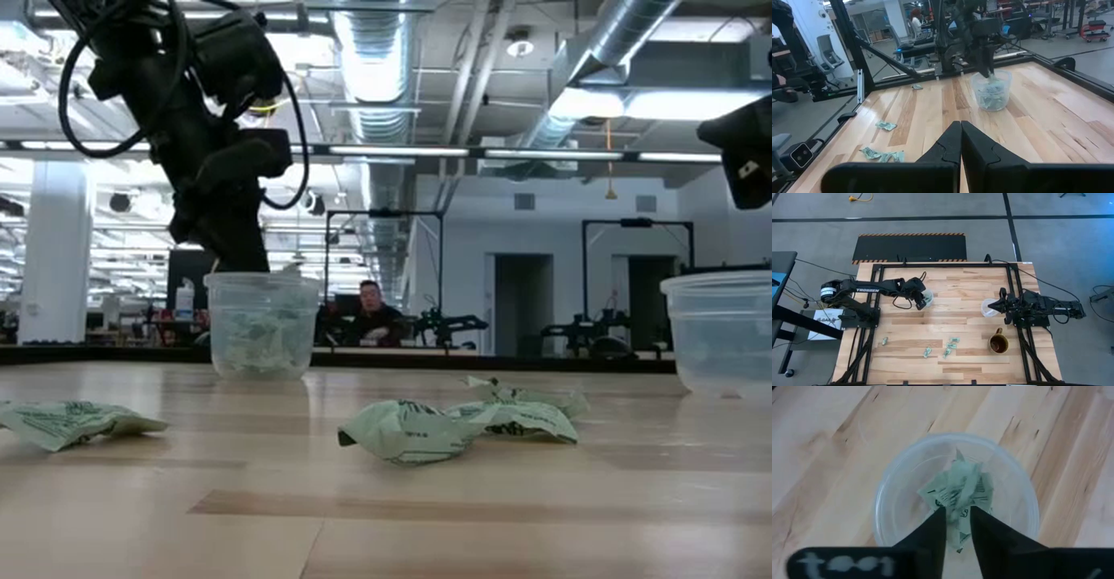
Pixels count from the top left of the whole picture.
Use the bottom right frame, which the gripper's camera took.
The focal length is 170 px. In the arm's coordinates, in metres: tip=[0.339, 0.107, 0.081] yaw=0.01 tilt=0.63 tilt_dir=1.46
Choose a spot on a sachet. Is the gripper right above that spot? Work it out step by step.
Sachet: pixel (958, 490)
Where the gripper would land: (957, 516)
Gap right in the picture: about 0.000 m
Gap up in the picture: about 0.017 m
Picture right, in the arm's axes = (cos(yaw), sin(yaw)) = (cos(0.01), sin(0.01)) = (1.000, 0.010)
Picture up, in the arm's axes = (-sin(yaw), cos(yaw)) = (-0.010, 1.000)
Move = gap right * picture right + gap up * picture up = 0.000 * (1.000, 0.010) + 0.017 * (-0.010, 1.000) = (0.000, 0.017) m
New position = tip + move = (0.339, 0.107) + (0.000, 0.017) = (0.339, 0.124) m
Distance to move = sqrt(0.000^2 + 0.017^2) = 0.017 m
Lined up (within 0.02 m)? 0.017 < 0.02, so yes
